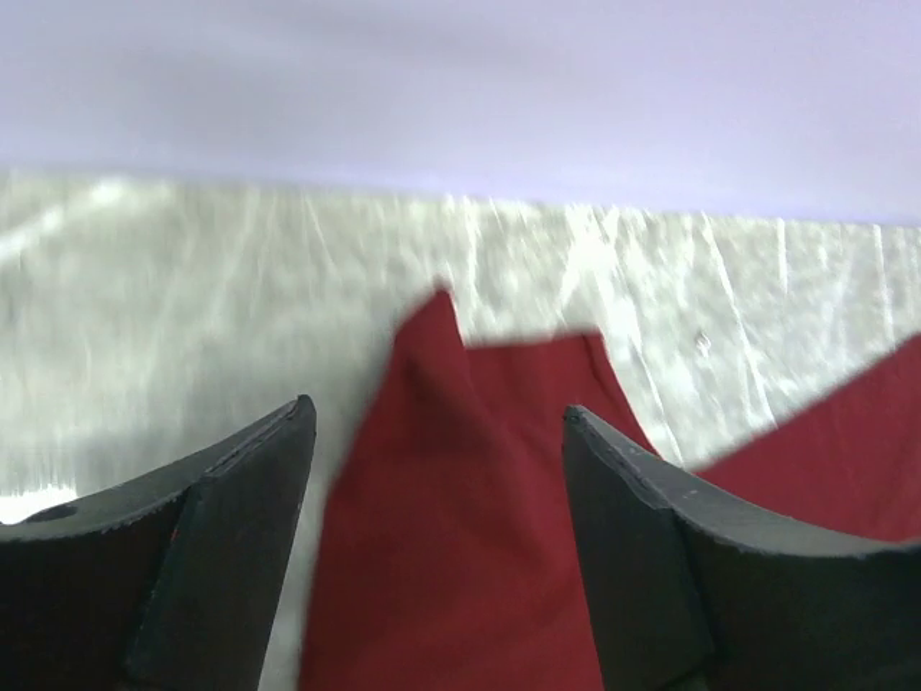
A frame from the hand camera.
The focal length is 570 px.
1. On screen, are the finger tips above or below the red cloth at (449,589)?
above
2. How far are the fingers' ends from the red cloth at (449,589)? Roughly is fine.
13 centimeters
